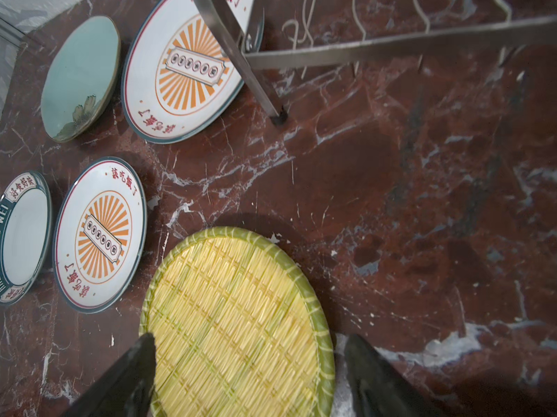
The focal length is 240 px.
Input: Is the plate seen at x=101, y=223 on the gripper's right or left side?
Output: left
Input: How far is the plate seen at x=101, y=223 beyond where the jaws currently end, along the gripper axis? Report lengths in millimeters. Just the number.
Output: 212
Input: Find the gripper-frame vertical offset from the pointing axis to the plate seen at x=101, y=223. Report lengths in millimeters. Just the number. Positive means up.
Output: -67
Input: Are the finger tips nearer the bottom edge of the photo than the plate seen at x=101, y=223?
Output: yes
